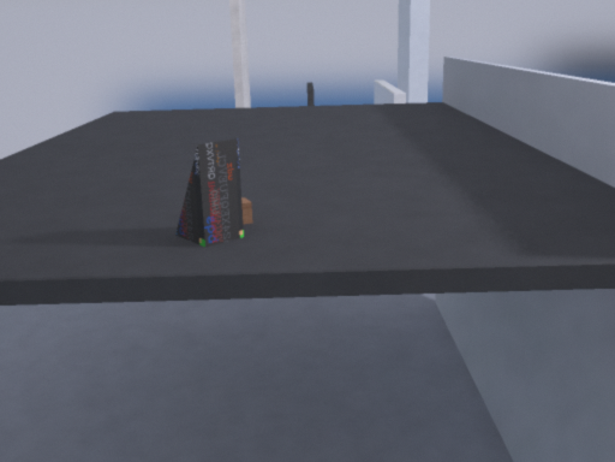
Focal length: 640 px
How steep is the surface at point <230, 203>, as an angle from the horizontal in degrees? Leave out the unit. 90
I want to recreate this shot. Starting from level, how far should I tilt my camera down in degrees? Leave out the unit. 17
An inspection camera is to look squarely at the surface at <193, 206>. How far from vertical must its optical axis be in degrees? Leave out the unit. 90
